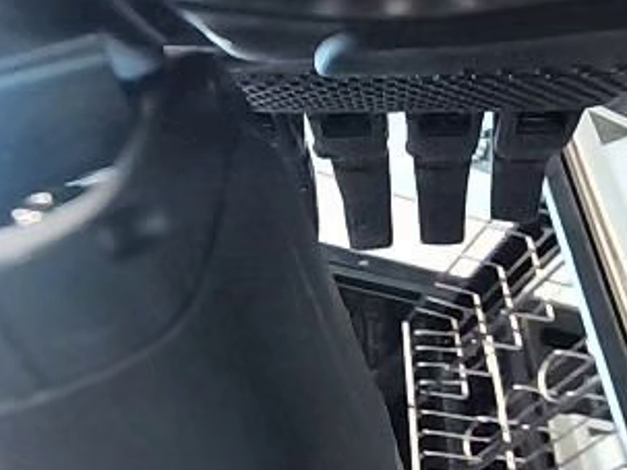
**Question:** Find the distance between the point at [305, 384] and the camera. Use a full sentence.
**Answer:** In camera coordinates, the point at [305, 384] has a depth of 0.069 m.

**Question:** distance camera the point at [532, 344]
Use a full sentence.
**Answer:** In this image, the depth of the point at [532, 344] is roughly 0.623 m.

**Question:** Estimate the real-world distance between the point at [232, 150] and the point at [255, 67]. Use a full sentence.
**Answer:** The direct distance between the point at [232, 150] and the point at [255, 67] works out to 0.024 m.

